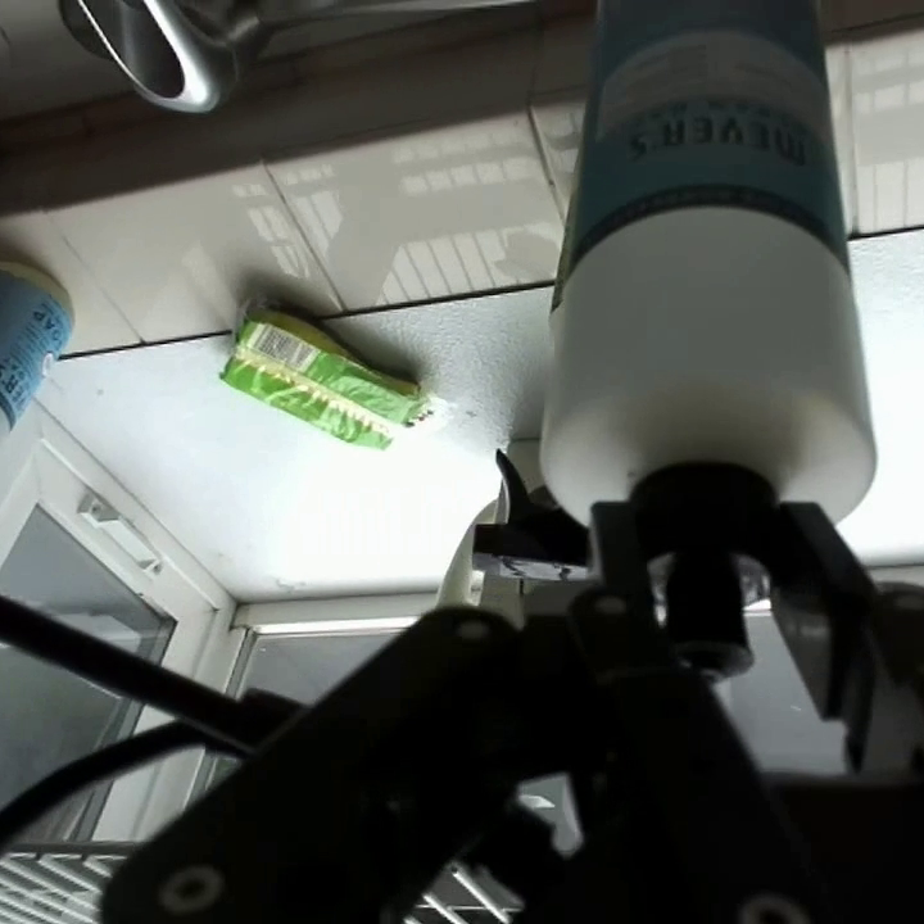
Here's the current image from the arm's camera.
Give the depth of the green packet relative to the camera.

604 mm.

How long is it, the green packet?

127 mm.

